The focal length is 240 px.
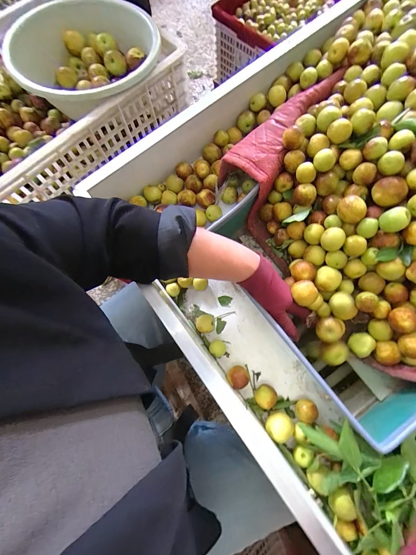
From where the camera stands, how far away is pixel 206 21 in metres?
1.596

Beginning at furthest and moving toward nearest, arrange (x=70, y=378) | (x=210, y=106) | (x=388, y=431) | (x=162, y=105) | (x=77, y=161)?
(x=162, y=105), (x=77, y=161), (x=210, y=106), (x=388, y=431), (x=70, y=378)

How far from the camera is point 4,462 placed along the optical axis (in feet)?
0.508

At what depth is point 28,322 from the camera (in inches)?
7.70

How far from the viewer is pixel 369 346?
37.7cm

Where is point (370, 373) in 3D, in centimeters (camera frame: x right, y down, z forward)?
(27.1, 16.0, 39.8)

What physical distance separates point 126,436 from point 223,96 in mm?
540

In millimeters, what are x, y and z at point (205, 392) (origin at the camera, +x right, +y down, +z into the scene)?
(-8, 495, 1061)

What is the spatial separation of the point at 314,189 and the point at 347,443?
372 millimetres

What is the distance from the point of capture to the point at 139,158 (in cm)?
43.7

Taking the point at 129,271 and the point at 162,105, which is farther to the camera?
the point at 162,105

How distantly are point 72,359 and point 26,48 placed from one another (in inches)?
25.25

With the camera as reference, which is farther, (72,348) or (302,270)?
(302,270)

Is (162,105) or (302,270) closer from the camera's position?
(302,270)

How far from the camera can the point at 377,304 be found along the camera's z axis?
364 mm

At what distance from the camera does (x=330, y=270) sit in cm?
38.8

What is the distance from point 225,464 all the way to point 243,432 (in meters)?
0.197

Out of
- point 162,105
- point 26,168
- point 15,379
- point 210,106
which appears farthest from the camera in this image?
point 162,105

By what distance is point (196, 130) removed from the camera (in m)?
0.479

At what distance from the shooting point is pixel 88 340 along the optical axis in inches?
9.43

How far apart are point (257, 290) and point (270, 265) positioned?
4.3cm

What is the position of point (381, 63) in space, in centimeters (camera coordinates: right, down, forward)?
(28.6, -35.2, 38.9)

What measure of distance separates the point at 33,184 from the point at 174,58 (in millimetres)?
373
